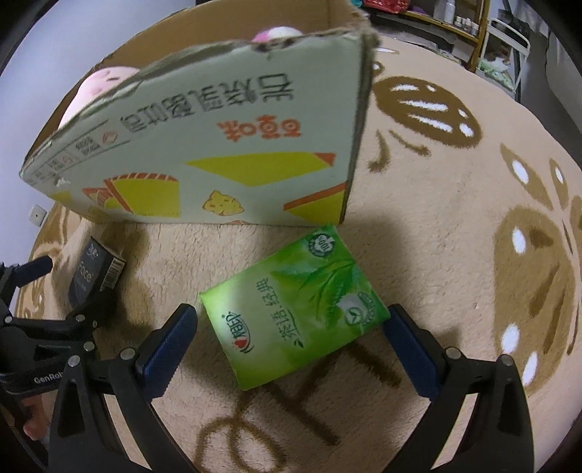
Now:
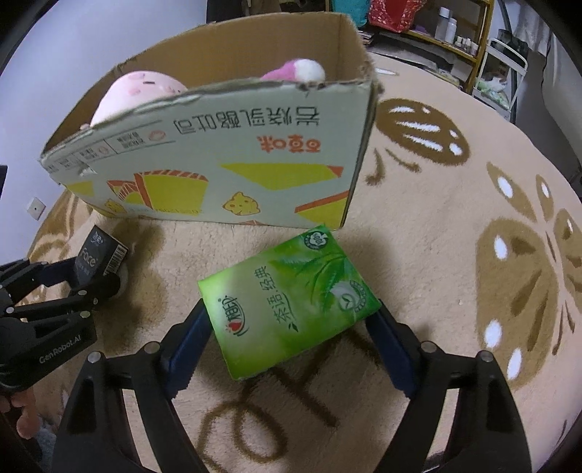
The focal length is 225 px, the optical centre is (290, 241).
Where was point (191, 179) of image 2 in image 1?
[160, 181]
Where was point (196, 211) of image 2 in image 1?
[177, 213]
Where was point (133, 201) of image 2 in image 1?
[113, 207]
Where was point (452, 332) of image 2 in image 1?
[467, 340]
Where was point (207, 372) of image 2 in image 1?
[199, 388]
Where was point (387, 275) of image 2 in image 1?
[395, 279]
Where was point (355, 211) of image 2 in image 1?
[356, 204]
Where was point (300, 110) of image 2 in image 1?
[264, 80]
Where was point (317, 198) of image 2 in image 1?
[308, 192]
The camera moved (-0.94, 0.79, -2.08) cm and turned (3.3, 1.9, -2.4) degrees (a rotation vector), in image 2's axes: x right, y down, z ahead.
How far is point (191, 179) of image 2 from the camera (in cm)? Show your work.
In image 1: (160, 181)
Lens distortion: too large to triangulate
Depth by eye ≈ 11.2 cm
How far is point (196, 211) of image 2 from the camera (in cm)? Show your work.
In image 1: (177, 213)
Lens distortion: too large to triangulate
Depth by eye ≈ 15.0 cm
